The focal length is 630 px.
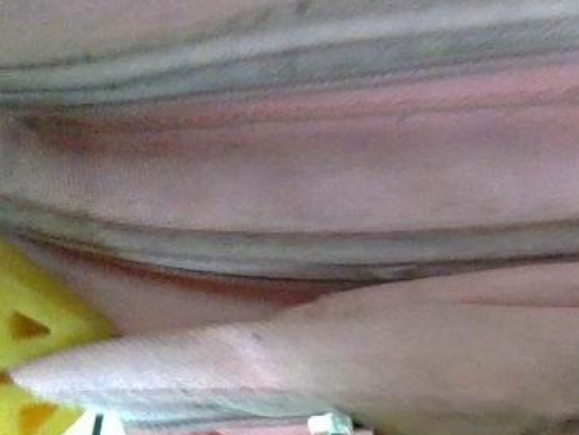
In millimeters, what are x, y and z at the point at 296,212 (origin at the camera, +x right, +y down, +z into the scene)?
(1, -1, 102)

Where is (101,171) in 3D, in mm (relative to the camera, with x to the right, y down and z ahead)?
(-35, -8, 123)

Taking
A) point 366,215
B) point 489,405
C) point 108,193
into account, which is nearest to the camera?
point 489,405

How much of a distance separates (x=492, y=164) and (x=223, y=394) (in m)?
0.050

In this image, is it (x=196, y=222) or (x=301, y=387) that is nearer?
(x=301, y=387)

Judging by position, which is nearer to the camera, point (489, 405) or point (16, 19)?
point (489, 405)

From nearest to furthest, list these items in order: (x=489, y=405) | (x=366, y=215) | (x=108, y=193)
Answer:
1. (x=489, y=405)
2. (x=366, y=215)
3. (x=108, y=193)

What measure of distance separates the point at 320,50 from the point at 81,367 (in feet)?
0.205

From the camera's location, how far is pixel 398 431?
3.06 inches

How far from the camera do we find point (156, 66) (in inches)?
4.71

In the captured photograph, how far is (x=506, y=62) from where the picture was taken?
8.9 centimetres

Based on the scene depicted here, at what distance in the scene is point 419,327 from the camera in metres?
0.078

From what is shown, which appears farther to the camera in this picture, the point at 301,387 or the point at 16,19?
the point at 16,19

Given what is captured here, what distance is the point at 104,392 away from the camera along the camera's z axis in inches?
3.90

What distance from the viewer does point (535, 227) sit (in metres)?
0.084

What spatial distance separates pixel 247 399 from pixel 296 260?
2.4 cm

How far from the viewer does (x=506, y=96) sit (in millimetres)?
91

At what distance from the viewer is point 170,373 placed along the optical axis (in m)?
0.092

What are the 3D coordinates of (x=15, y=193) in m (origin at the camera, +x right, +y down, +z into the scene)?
(-0.051, -0.004, 0.126)

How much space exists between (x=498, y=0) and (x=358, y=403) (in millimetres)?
58

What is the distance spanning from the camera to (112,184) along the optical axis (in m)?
0.121
